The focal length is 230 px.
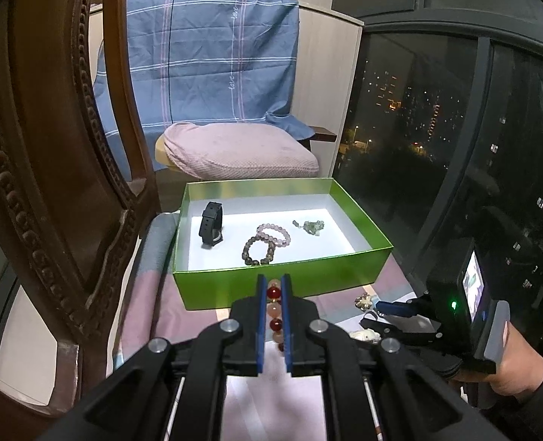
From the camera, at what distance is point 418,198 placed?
81.8cm

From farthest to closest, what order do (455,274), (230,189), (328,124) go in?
(328,124)
(230,189)
(455,274)

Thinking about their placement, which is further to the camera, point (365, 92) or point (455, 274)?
point (365, 92)

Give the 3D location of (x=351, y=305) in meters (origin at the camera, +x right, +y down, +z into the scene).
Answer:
(0.110, 0.117, 0.289)

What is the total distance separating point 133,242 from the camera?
0.255m

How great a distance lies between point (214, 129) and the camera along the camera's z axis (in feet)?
2.111

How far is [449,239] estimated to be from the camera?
66.3 cm

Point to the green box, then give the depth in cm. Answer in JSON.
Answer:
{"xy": [322, 279], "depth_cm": 27.9}

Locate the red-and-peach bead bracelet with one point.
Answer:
[275, 307]

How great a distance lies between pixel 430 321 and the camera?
0.845 ft

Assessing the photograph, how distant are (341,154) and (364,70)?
538 mm

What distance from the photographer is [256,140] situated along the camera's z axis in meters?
0.590

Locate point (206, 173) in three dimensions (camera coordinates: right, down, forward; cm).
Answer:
(-13.6, -9.8, 46.7)

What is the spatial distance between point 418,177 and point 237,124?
0.741 meters

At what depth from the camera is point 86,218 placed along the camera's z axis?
0.165 metres

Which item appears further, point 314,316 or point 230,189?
point 230,189

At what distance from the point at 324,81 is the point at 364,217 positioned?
1.012 m

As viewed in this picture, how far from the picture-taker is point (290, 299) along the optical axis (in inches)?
3.71

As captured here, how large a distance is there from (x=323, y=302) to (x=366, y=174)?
1.028m
